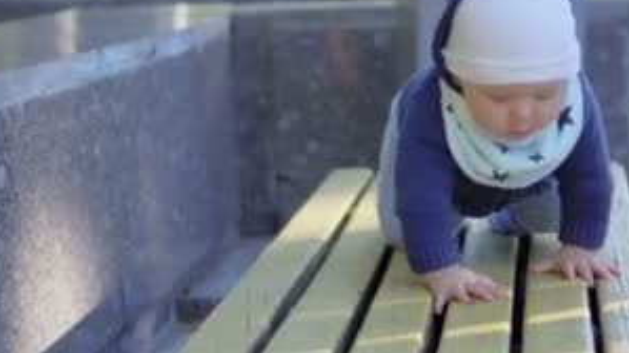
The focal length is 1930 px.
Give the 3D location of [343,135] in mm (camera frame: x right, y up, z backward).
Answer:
(103, 143, -6711)

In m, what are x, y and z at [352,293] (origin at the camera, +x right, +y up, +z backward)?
(0.07, -0.21, -3.46)

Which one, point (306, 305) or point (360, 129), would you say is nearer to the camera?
point (306, 305)

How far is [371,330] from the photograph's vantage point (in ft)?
10.3

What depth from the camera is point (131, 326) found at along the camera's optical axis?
16.4ft

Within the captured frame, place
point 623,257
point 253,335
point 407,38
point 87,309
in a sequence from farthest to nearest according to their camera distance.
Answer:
point 407,38 → point 87,309 → point 623,257 → point 253,335

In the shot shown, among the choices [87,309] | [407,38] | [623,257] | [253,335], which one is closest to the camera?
[253,335]

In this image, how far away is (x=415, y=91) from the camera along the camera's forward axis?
143 inches

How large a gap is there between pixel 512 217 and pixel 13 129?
1036mm

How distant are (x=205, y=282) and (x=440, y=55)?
2.56 meters

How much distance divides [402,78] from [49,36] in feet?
4.47

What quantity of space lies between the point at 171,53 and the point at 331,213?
4.15 ft

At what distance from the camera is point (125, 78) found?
4912 millimetres

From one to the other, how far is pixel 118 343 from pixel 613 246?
155 centimetres

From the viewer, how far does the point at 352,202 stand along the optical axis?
15.2 feet

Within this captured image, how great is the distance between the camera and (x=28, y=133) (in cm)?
403

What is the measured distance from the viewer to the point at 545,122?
342 cm

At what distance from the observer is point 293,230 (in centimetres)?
419

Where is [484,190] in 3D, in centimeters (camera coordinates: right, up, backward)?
(32, -3, -364)

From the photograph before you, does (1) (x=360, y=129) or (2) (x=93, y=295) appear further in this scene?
(1) (x=360, y=129)

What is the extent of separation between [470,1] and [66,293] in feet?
4.66

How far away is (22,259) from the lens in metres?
3.98

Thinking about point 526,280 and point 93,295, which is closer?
point 526,280
